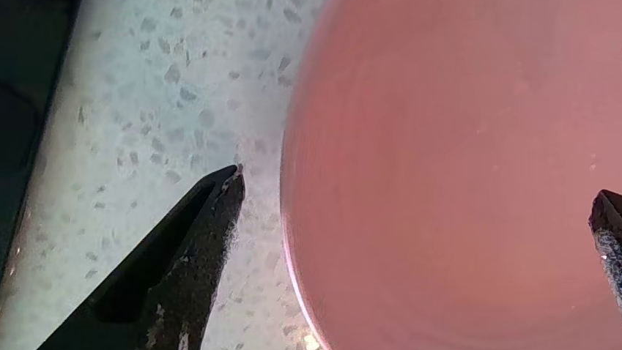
**Question:** What's the distance from my viewpoint to the pink plate at (527, 126)?
a) 0.401 m
b) 0.249 m
c) 0.647 m
d) 0.155 m
**Answer:** d)

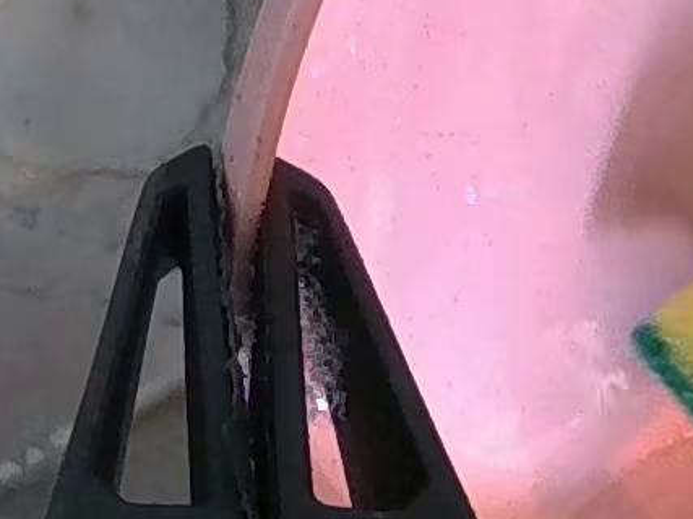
**Question:** What's the distance from my viewpoint to point (206, 117)?
a) 0.969 m
b) 0.537 m
**Answer:** b)

